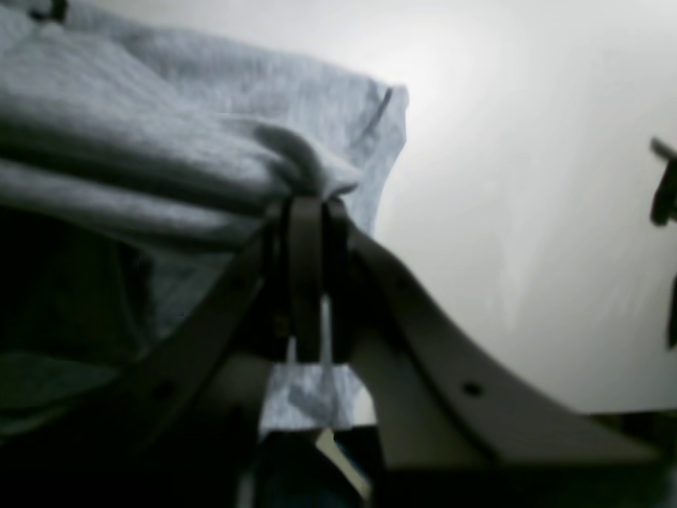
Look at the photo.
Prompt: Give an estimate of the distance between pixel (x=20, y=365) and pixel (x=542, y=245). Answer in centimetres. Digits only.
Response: 40.6

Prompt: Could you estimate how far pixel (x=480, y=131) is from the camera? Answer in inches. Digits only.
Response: 12.8

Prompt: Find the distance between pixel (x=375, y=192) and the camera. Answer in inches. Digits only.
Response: 9.9

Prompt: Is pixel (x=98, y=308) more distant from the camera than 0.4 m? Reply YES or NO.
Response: NO.

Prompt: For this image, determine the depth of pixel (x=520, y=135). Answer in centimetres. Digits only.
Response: 35.1

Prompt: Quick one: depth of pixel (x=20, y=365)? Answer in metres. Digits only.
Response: 0.160

